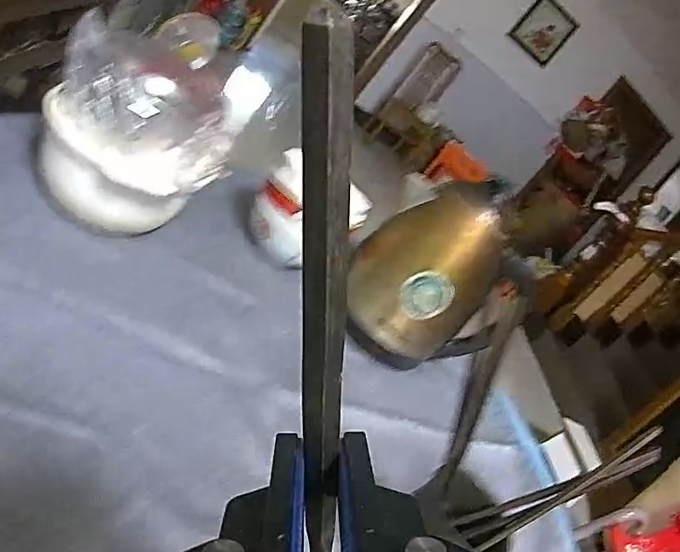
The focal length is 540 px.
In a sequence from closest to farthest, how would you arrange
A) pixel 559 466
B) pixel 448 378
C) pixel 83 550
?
1. pixel 83 550
2. pixel 448 378
3. pixel 559 466

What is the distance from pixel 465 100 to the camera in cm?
454.9

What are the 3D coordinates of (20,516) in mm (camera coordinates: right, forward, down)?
(-174, 233, 130)

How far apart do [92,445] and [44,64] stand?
0.61 meters

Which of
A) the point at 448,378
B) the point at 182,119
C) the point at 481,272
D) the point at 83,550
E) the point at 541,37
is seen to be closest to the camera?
the point at 83,550

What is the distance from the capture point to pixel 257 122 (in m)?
3.13

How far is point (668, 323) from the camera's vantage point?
10.876 ft

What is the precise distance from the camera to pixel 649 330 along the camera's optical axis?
3.31m

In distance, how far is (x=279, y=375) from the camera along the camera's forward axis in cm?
47.5

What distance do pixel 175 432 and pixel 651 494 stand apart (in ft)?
6.55

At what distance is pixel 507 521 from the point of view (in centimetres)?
34.9

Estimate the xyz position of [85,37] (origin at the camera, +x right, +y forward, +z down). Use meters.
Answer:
(-0.210, 0.384, -0.206)

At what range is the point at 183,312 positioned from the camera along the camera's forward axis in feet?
1.49

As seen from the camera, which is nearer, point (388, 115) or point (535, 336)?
point (535, 336)

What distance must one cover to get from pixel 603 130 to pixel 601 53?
780mm

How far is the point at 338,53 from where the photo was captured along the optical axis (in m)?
0.07

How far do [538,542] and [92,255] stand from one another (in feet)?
1.82

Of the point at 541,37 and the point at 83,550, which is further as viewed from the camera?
the point at 541,37

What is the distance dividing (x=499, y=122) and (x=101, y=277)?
4.78 meters

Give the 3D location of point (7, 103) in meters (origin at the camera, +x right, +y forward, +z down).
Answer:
(-0.411, 0.554, -0.225)

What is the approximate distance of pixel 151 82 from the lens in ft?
1.29

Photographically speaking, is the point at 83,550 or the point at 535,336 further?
the point at 535,336

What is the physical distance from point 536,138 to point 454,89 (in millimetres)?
944
